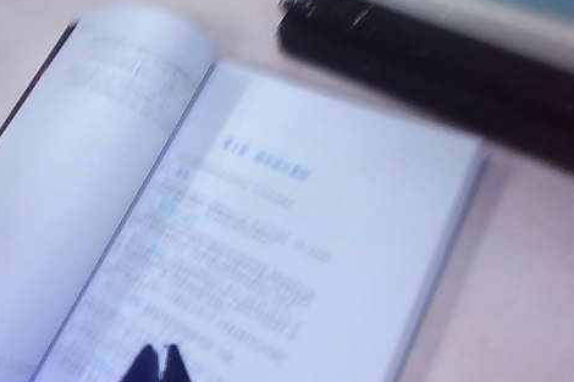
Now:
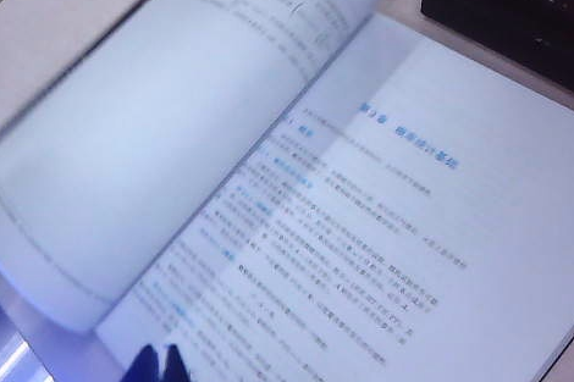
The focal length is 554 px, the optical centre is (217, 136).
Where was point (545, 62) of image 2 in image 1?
[379, 82]
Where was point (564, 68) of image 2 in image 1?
[394, 85]
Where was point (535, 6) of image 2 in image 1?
[362, 37]
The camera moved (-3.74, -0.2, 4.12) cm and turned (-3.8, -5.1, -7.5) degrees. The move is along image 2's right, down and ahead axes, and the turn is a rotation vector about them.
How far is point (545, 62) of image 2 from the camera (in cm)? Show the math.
Same point in image 1: (379, 82)
Lens distortion: small
Corrected for the turn = (379, 82) rotated by (3.8, 5.1, 7.5) degrees = (444, 68)
Shift in x = 444 - 545 = -101 px
Pixels from centre = 444 - 217 = 227 px
Depth = (focal length × move right - pixels from centre × move ahead) / shift = (554 × (-3.74) - 227 × 4.12) / (-101) = (-2071.96 - 935.24) / (-101) = -3007.2 / (-101) = 29.8 cm
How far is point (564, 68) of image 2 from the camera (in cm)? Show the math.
Same point in image 1: (394, 85)
Lens distortion: small
Corrected for the turn = (394, 85) rotated by (3.8, 5.1, 7.5) degrees = (459, 73)
Shift in x = 459 - 564 = -105 px
Pixels from centre = 459 - 217 = 242 px
Depth = (focal length × move right - pixels from centre × move ahead) / shift = (554 × (-3.74) - 242 × 4.12) / (-105) = (-2071.96 - 997.04) / (-105) = -3069 / (-105) = 29.2 cm
